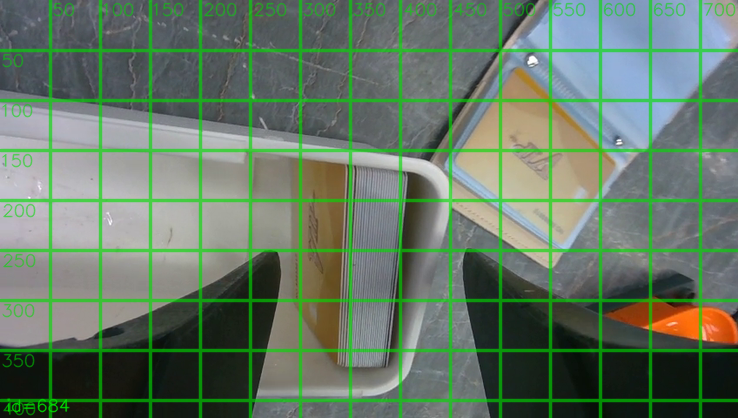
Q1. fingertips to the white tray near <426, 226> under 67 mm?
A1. yes

